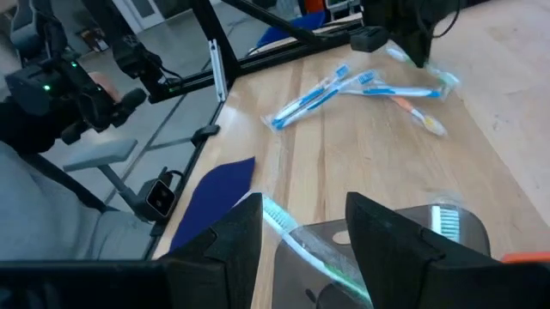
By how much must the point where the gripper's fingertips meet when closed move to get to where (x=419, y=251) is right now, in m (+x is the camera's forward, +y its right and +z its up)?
(-0.048, 0.021, -0.003)

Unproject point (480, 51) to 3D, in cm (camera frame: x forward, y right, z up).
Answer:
(42.8, 31.9, 16.2)

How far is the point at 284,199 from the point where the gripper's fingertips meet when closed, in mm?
246

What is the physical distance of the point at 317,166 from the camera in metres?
0.376

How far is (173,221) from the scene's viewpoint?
397 mm

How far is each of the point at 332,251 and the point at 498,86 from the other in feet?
1.118

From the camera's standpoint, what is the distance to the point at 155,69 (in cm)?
73.6

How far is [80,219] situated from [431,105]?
88.1cm

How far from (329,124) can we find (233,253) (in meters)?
0.391

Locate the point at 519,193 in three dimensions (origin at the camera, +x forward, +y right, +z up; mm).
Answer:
(254, 225, -35)

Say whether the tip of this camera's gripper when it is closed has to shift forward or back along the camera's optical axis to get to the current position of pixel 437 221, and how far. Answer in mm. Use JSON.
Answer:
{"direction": "forward", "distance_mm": 71}

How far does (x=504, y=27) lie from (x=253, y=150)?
457 mm

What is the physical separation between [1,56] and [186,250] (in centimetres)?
409.3

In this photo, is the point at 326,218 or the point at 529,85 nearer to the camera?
the point at 326,218

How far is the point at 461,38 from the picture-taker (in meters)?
0.475

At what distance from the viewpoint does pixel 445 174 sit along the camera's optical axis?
11.65 inches

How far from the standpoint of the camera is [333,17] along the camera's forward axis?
2.118 m

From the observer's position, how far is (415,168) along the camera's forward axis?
31.6 centimetres

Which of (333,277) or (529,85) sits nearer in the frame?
(333,277)

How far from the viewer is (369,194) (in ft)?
1.025

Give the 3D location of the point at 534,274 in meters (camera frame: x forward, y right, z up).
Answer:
(0.036, 0.034, -0.015)

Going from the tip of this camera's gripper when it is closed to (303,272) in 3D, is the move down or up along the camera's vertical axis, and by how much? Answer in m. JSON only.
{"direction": "down", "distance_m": 0.077}

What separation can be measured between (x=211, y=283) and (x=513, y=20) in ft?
2.058

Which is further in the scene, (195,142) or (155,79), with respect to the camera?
(155,79)

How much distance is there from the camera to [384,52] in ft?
1.762

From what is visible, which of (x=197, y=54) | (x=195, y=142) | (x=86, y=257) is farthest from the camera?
(x=197, y=54)

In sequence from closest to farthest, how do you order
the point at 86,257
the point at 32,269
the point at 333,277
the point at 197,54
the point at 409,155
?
the point at 32,269 → the point at 333,277 → the point at 409,155 → the point at 86,257 → the point at 197,54
